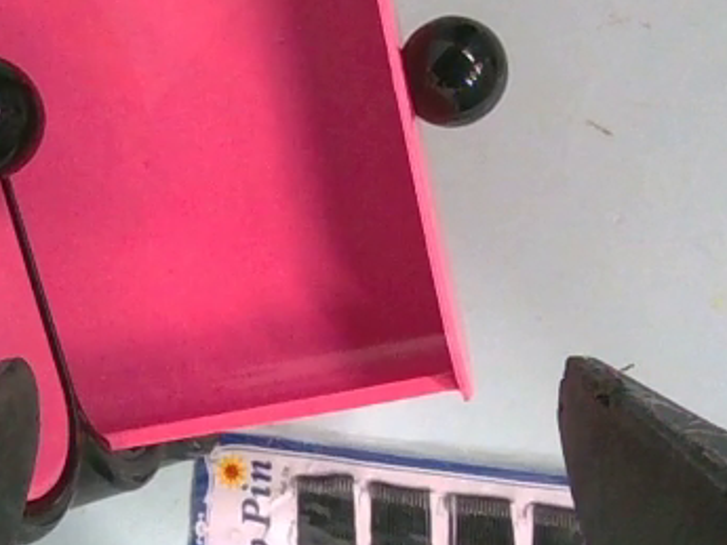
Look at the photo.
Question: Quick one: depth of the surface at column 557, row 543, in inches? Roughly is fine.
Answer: 13

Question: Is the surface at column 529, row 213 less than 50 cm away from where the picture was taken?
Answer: yes

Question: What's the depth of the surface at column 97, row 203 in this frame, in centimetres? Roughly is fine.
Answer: 29

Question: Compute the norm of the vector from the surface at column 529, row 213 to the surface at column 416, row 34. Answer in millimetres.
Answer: 107

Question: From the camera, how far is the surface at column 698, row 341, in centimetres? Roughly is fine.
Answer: 33

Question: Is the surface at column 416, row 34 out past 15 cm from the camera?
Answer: yes

